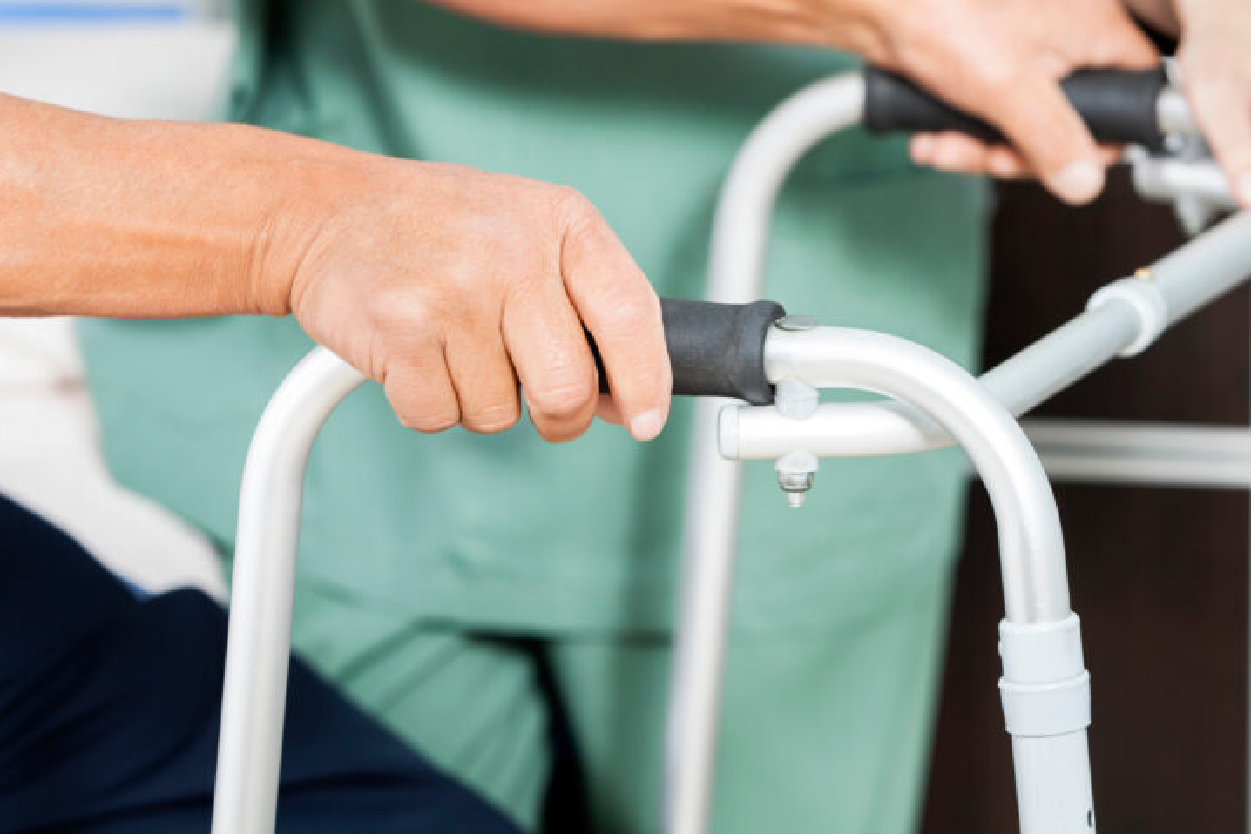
Please compare the black foam grip at pixel 1081,87 and the white plastic joint at pixel 1042,679 and say which is nearer to the camera.
Answer:
the white plastic joint
From this vantage point, how far off is the surface at 554,67?
Answer:
about 4.2 feet
camera to the surface at 875,479 distance pls
Answer:
about 4.3 feet
